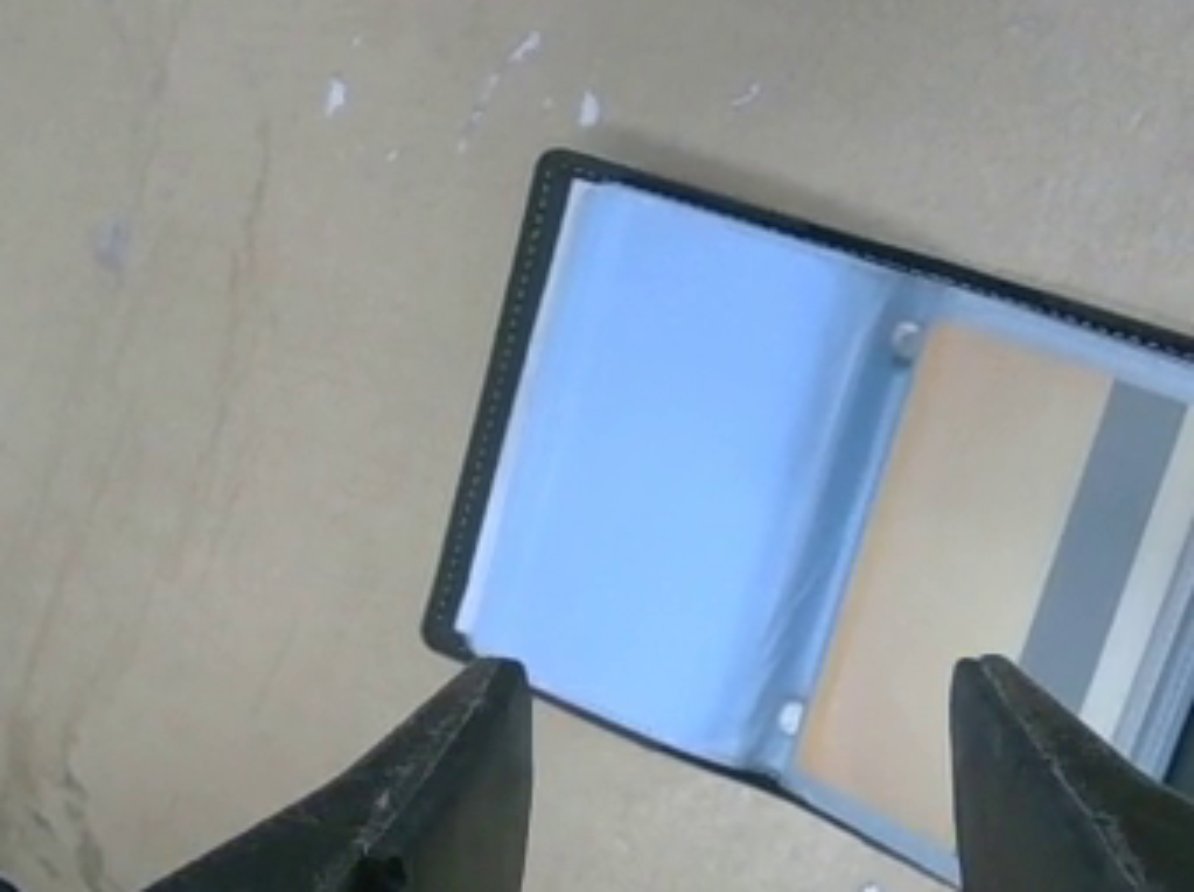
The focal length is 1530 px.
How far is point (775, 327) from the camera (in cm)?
27.0
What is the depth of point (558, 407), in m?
0.289
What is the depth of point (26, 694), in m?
0.411
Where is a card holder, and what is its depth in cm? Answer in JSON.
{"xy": [852, 470], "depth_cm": 26.7}
